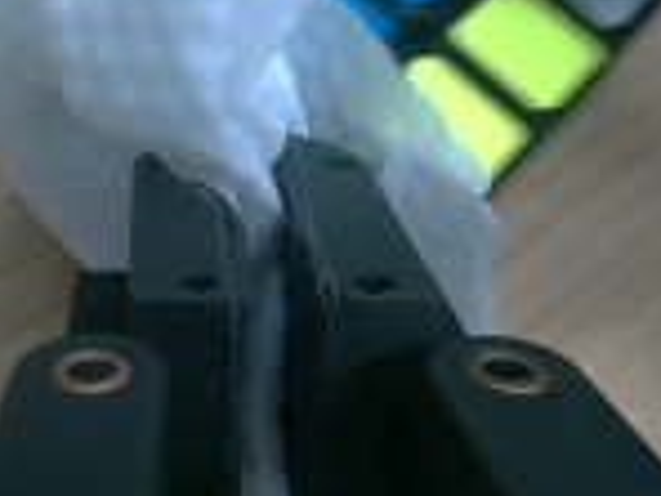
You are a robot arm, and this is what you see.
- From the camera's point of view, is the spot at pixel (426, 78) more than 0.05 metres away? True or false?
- true
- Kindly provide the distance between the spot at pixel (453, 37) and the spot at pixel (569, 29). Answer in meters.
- 0.016 metres
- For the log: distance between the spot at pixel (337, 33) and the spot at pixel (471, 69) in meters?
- 0.023 metres
